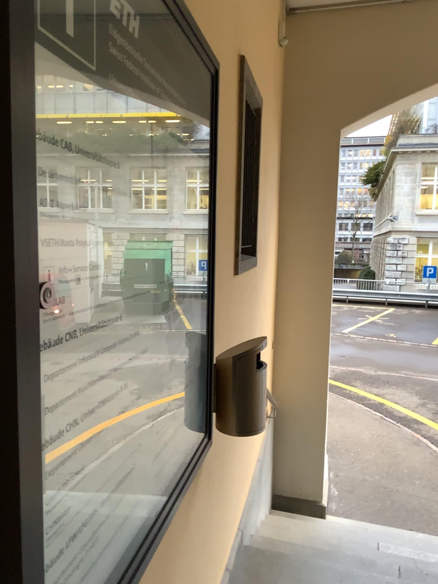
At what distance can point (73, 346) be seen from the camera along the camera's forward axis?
67cm

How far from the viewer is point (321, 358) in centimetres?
406

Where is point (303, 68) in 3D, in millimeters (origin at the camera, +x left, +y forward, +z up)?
(-684, 3867, 1741)

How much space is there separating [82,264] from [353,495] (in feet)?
15.5

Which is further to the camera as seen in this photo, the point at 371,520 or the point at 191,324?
the point at 371,520

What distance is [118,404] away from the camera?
2.74 ft

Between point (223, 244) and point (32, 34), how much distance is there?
1.38 meters

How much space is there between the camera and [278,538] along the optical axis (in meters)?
2.74

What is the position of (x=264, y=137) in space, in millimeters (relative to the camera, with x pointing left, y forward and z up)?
(-256, 2658, 820)

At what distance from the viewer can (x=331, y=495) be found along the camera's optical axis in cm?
463

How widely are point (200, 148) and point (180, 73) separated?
0.19 meters

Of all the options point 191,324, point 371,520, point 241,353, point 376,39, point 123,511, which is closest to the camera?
point 123,511

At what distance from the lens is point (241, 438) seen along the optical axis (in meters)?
2.36

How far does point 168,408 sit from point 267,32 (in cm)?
243

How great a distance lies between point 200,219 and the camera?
52.0 inches

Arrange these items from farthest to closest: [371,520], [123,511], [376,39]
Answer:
[371,520]
[376,39]
[123,511]

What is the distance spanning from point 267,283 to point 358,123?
170 centimetres

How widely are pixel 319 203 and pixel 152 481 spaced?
327cm

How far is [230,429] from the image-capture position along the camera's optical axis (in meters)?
1.65

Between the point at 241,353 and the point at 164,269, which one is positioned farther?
the point at 241,353

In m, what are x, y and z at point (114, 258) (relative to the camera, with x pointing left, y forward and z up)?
(0.17, 0.80, 0.05)

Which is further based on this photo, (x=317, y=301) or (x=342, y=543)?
(x=317, y=301)

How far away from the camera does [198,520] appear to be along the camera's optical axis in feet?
5.27
